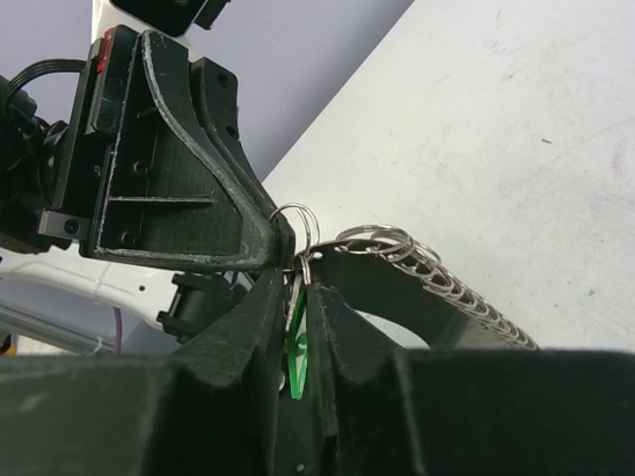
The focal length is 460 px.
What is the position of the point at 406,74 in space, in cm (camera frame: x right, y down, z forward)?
(14.0, -25.8, 71.4)

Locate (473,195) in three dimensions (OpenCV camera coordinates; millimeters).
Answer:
(181, -50, 534)

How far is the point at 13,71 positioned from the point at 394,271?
66.4 centimetres

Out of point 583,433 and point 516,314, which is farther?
point 516,314

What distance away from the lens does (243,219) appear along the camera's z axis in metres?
0.154

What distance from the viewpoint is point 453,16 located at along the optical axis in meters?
0.713

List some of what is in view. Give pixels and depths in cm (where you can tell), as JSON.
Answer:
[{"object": "bench", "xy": [538, 119], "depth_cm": 53.0}, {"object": "key", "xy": [299, 352]}]

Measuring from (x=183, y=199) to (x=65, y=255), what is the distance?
388mm

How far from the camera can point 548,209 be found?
472 mm

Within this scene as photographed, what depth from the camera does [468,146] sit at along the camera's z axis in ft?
1.882

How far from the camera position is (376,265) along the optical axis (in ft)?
0.473

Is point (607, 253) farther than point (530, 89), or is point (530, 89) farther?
point (530, 89)

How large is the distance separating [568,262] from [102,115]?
41.7 cm

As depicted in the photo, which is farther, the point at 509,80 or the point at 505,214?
the point at 509,80

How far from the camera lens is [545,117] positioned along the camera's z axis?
527 mm

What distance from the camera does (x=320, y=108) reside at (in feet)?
2.785

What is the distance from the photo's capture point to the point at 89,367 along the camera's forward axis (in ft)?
0.107

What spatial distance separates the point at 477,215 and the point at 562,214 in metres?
0.087
